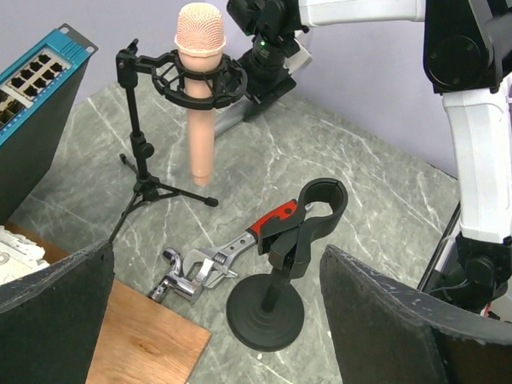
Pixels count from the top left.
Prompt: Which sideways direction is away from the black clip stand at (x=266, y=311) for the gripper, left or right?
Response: left

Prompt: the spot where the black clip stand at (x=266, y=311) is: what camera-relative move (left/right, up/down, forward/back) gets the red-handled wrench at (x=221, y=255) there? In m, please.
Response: right 0.063 m, down 0.070 m, back 0.055 m

